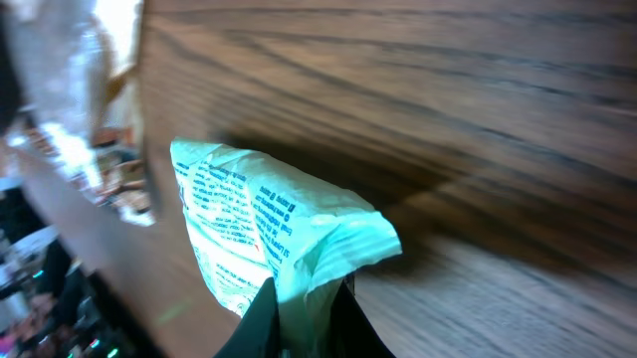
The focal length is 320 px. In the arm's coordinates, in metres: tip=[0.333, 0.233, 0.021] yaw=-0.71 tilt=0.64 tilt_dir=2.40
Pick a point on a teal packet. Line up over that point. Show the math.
Teal packet: pixel (282, 227)
Going straight down, the gripper lands at: (365, 247)
Error right in the image ~ -0.008 m
Error up in the image ~ 0.022 m
Image right, in the arm's axes = (cos(yaw), sin(yaw)) = (cos(-0.71), sin(-0.71)) = (0.758, -0.652)
Image up, in the arm's axes = (-sin(yaw), cos(yaw)) = (0.652, 0.758)
Move = error right * image right + error up * image up = -0.008 * (0.758, -0.652) + 0.022 * (0.652, 0.758) = (0.008, 0.022) m
Target = tip + move = (0.333, 0.233) + (0.008, 0.022) = (0.341, 0.255) m
Distance to move = sqrt(0.008**2 + 0.022**2) = 0.023 m
Lined up already (within 0.02 m)? 0.023 >= 0.02, so no
